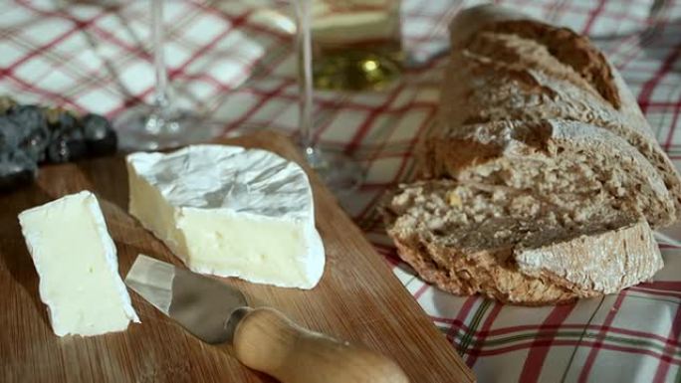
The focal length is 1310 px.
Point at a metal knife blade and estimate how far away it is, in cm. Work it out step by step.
Location: (187, 297)
Opposite edges: (130, 268), (232, 325)
Span in the image = √((232 - 130)² + (325 - 268)²) = 117 px
Actual span ≈ 4.6 cm
Distance = focal length × actual span / span in the image = 1310 × 4.6 / 117 = 51.5 cm
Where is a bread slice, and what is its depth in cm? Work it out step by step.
Location: (517, 244)
Opposite edges: (385, 222), (660, 266)
Span in the image = √((660 - 385)² + (266 - 222)²) = 278 px
Actual span ≈ 11.2 cm
Distance = focal length × actual span / span in the image = 1310 × 11.2 / 278 = 52.8 cm
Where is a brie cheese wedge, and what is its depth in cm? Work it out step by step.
Location: (231, 213)
Opposite edges: (127, 169), (323, 251)
Span in the image = √((323 - 127)² + (251 - 169)²) = 212 px
Actual span ≈ 8.5 cm
Distance = focal length × actual span / span in the image = 1310 × 8.5 / 212 = 52.5 cm
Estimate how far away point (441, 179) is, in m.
0.58
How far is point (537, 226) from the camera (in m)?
0.53
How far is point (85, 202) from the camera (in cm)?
49.8
